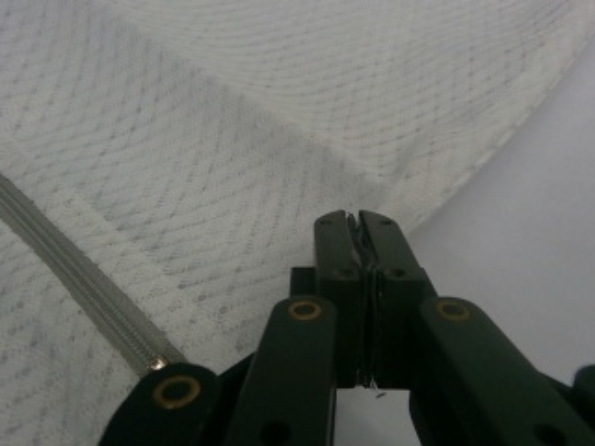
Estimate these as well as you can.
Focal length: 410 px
Question: Next, the distance between the spot at x=449, y=218 and the spot at x=396, y=359. [centimeters] No need to be exact. Number only.
Answer: 8

Question: How much farther than the spot at x=396, y=359 is the spot at x=449, y=218 from the camera? [centimeters] No need to be exact. Number only.
Answer: 6

Question: hey which is further back, the spot at x=383, y=28 or the spot at x=216, y=354
Answer: spot at x=383, y=28

Question: Which is nearer to the camera, would you say: the spot at x=290, y=424 or the spot at x=380, y=300?
Answer: spot at x=290, y=424

